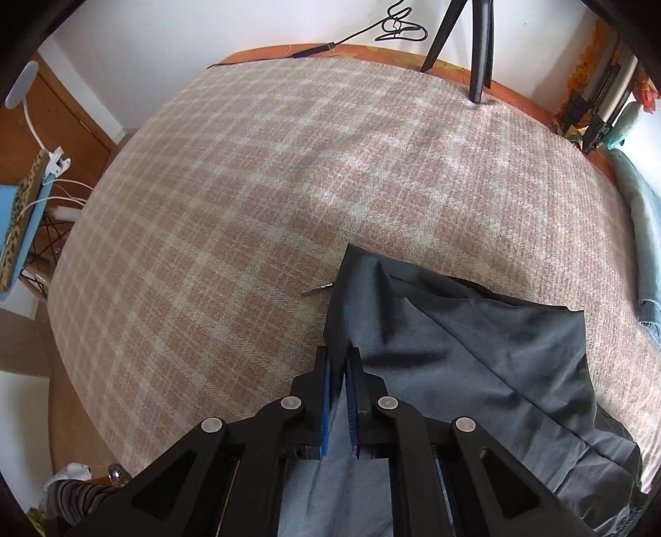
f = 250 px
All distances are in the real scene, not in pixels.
The straight-line distance between the point at (397, 128) and the point at (417, 124) is 2.3 centimeters.
The point at (369, 493) and the point at (391, 250) are 16.4 centimeters apart.
The real-world distance between the point at (178, 353) and the point at (512, 200) is approximately 30.1 centimeters.
Comparing how far the point at (369, 493) and the point at (178, 353) are from the camera, the nearer is the point at (369, 493).
